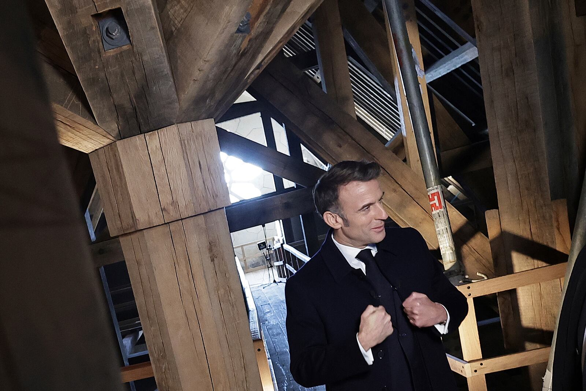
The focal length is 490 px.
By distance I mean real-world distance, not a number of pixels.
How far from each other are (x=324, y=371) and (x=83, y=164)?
3024 mm

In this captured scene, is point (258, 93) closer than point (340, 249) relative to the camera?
No

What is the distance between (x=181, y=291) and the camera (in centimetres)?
151

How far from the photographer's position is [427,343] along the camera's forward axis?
1.87m

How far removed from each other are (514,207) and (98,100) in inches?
92.4

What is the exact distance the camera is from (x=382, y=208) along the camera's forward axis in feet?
6.61

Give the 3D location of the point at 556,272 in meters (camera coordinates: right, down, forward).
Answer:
(1.42, 0.42, 2.62)

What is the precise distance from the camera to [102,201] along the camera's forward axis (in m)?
1.54

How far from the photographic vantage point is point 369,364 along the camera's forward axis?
1729 mm

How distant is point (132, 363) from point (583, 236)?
17.9ft

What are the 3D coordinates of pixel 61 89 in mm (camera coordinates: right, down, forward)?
(-599, -273, 1262)

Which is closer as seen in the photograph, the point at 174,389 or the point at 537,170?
the point at 174,389

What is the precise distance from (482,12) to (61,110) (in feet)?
7.75

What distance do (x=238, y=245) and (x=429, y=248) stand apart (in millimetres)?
15196

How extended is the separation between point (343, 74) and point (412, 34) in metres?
0.62

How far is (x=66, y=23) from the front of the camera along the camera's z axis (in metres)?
1.15

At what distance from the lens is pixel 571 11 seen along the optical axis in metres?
2.82

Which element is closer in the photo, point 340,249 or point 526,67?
point 340,249

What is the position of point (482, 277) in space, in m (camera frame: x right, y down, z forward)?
(1.18, 0.51, 3.04)

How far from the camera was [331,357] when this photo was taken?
1.74m

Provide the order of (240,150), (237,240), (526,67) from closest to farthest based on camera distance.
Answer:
(526,67)
(240,150)
(237,240)

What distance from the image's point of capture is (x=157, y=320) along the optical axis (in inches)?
60.5

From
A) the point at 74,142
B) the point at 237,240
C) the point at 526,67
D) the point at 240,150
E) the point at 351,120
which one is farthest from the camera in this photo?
the point at 237,240
